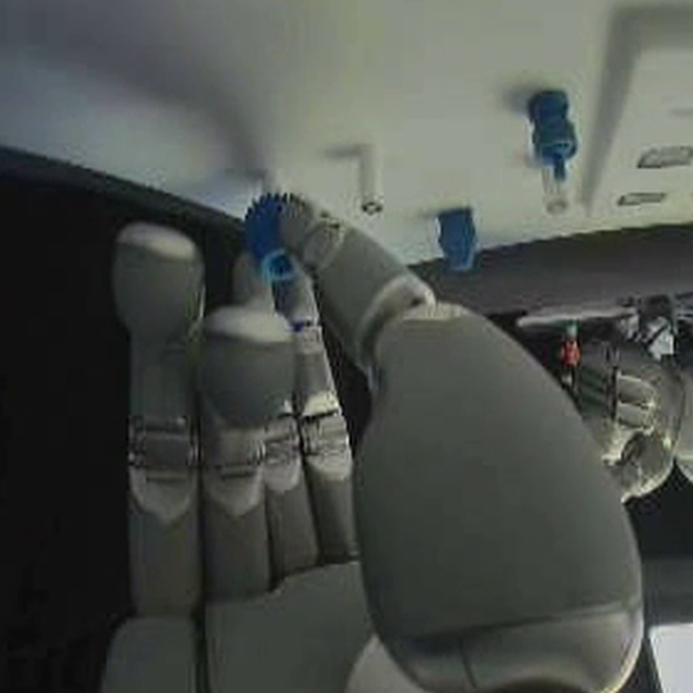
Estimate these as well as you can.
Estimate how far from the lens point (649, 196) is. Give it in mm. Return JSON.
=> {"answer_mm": 110}
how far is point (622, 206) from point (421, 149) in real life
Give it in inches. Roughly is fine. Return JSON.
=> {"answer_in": 4}
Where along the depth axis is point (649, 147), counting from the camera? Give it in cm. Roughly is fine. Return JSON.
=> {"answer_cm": 8}
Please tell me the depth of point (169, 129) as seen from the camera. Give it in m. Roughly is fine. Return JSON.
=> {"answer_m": 0.09}
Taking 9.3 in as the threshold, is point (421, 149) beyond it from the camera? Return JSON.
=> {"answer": false}
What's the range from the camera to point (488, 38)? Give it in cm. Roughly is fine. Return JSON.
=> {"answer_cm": 6}
